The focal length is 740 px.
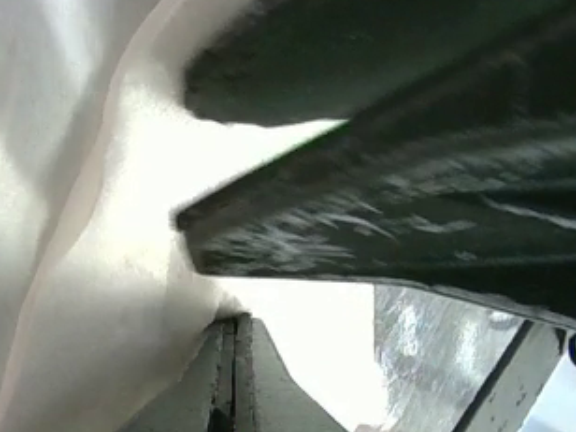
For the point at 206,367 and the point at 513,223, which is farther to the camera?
the point at 206,367

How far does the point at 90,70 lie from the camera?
101 millimetres

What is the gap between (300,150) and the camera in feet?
0.26

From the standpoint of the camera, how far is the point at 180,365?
5.36 inches

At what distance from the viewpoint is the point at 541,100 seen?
0.200 ft

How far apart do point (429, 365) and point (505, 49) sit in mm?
240

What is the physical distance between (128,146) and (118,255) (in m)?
0.02

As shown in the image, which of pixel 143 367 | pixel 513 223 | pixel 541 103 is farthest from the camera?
pixel 143 367

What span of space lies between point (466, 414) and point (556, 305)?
0.32 meters

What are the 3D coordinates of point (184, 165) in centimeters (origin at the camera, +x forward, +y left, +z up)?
(11.8, 1.7, 0.8)

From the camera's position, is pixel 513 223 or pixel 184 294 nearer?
pixel 513 223

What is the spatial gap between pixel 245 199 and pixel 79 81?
0.109 ft

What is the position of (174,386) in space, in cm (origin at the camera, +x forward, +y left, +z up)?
(10.7, 1.7, -2.5)

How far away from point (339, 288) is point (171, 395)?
7.4cm

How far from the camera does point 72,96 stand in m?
0.10

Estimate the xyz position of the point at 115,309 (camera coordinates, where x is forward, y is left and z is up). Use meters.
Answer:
(0.118, 0.028, -0.015)

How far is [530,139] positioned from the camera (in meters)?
0.06

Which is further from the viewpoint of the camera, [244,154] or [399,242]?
[244,154]

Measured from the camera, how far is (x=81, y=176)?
0.10 m

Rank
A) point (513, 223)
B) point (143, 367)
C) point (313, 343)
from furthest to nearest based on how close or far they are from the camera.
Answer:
1. point (313, 343)
2. point (143, 367)
3. point (513, 223)

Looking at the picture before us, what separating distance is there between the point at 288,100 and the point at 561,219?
0.04 meters

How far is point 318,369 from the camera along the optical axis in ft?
0.59

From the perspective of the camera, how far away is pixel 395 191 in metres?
0.07
